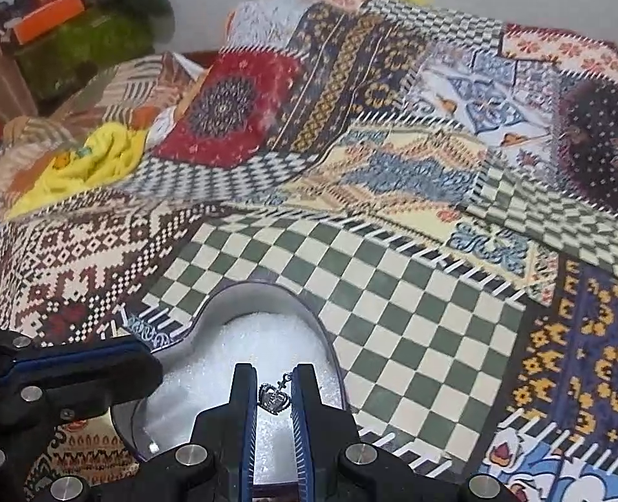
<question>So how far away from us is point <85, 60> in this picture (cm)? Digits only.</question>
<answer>122.9</answer>
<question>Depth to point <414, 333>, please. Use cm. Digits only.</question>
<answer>19.8</answer>
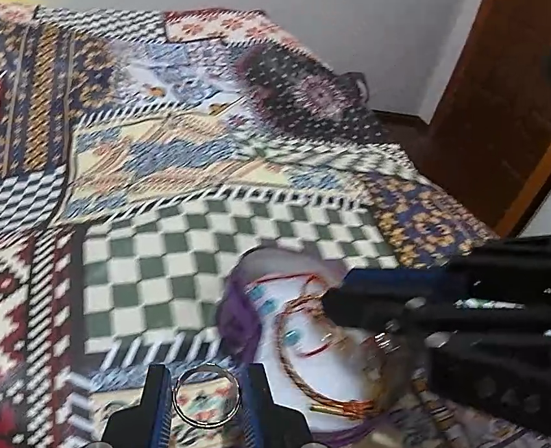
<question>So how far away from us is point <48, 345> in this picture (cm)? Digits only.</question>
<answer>15.6</answer>
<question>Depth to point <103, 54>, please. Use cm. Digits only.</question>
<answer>47.9</answer>
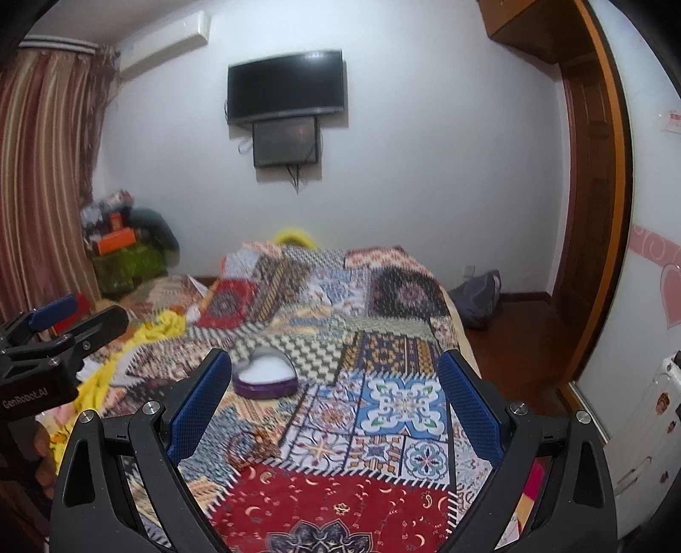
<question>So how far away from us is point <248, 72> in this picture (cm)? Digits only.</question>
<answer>118.7</answer>
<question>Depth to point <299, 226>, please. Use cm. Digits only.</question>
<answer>164.6</answer>
